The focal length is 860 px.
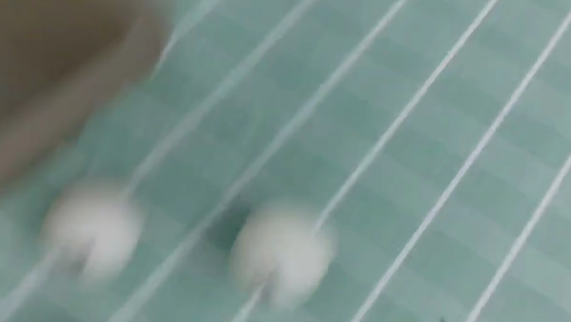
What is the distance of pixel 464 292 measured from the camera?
1.314 feet

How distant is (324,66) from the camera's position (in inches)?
18.27

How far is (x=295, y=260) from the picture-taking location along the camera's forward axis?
379mm

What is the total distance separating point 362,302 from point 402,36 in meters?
0.17

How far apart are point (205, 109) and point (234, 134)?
2.0 centimetres

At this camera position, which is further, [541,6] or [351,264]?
[541,6]

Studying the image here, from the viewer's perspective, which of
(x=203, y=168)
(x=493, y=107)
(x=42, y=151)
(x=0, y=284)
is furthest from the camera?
(x=493, y=107)

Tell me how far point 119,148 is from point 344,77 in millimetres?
130

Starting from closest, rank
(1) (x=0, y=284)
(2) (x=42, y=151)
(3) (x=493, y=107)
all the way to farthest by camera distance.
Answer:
1. (2) (x=42, y=151)
2. (1) (x=0, y=284)
3. (3) (x=493, y=107)

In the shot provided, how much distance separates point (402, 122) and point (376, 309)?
4.34 inches

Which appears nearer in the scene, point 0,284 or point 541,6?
point 0,284

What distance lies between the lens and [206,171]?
0.41m

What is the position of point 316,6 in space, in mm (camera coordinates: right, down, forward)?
(17, -87, 490)

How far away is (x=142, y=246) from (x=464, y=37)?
23.2 cm

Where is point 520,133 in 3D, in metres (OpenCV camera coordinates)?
(0.123, -0.014, 0.465)

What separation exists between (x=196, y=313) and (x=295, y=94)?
137 mm

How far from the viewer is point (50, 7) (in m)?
0.36

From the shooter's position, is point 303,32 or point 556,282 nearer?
point 556,282

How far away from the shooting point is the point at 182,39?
17.83 inches

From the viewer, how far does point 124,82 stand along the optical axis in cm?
31.9

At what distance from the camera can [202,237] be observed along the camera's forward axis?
0.39m

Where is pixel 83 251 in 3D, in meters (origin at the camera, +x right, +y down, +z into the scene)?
(-0.084, 0.038, 0.350)

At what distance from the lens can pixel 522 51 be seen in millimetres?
503
